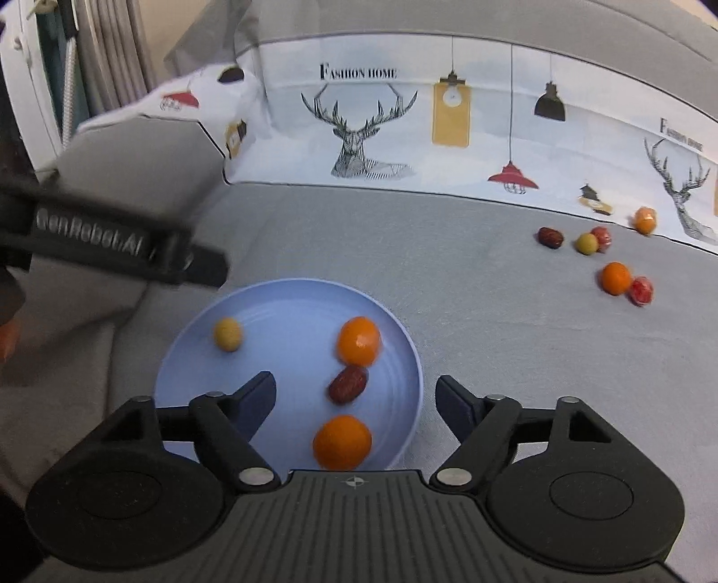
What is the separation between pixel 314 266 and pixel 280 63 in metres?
0.406

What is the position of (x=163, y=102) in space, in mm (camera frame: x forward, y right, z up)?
(377, -291, 297)

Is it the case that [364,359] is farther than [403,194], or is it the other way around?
[403,194]

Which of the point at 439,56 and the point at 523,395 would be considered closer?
the point at 523,395

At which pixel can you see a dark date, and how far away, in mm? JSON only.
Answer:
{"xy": [550, 237], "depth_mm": 337}

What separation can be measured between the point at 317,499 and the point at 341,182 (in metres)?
0.460

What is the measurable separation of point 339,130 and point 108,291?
43.0 cm

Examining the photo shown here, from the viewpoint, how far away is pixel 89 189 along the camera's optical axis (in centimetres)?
24.8

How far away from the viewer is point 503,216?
1.276ft

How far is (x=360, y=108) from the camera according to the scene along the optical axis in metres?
0.497

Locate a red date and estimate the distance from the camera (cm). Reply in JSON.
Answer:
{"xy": [348, 385], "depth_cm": 22.8}

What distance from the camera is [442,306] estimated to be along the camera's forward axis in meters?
0.298

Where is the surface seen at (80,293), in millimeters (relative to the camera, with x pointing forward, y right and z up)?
(228, -253, 5)

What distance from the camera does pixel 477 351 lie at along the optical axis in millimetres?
261

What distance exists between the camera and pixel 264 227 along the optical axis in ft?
1.306

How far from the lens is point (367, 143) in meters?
0.502

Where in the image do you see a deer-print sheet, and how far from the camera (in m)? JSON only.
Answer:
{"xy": [449, 135], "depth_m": 0.475}

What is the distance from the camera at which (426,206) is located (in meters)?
0.413

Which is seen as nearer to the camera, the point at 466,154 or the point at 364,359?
the point at 364,359

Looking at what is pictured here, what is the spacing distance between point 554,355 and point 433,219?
21.8 centimetres
